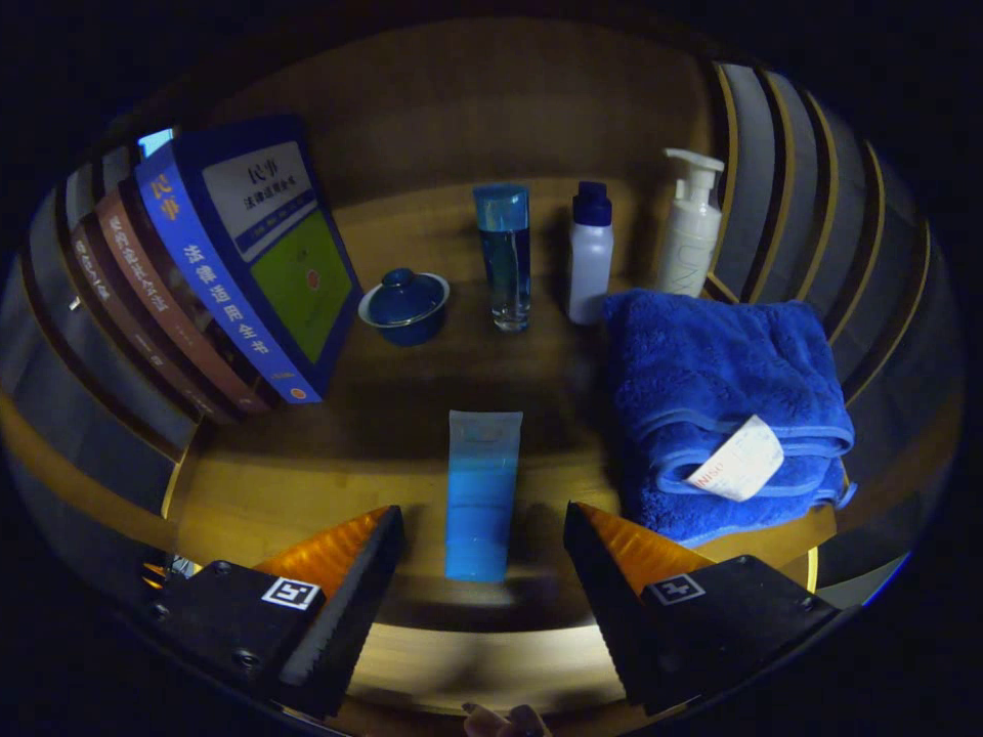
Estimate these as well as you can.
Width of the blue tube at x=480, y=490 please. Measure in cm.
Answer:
3.7
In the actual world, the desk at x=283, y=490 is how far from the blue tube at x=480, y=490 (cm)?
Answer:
14.2
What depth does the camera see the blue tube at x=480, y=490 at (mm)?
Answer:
177
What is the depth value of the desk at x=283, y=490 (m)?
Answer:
0.194
